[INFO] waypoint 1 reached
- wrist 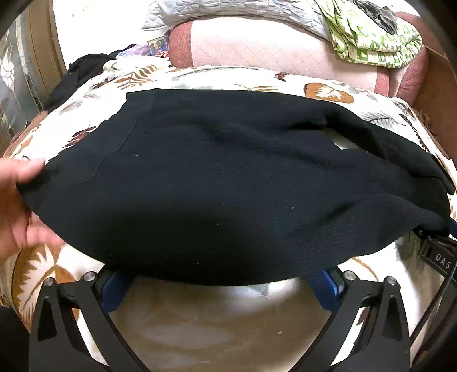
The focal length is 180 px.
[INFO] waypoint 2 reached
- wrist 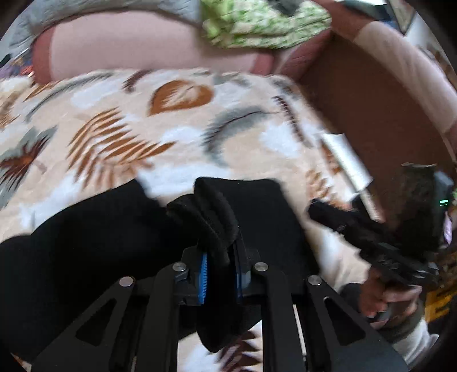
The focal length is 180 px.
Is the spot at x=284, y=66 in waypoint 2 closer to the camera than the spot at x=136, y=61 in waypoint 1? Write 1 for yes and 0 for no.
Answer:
0
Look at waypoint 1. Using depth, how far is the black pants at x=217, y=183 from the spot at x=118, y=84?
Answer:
405 millimeters.
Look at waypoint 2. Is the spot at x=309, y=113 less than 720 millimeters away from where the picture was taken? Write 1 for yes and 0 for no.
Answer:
1
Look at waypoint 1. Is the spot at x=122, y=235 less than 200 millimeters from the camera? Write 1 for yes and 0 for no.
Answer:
1
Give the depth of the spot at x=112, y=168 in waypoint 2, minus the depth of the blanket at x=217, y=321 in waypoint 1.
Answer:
112 millimeters.
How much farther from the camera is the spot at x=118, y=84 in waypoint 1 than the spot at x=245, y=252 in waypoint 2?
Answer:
230 millimeters.
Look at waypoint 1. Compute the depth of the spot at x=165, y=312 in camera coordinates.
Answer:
76 millimeters.
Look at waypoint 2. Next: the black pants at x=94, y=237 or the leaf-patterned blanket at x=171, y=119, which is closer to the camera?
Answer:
The black pants.
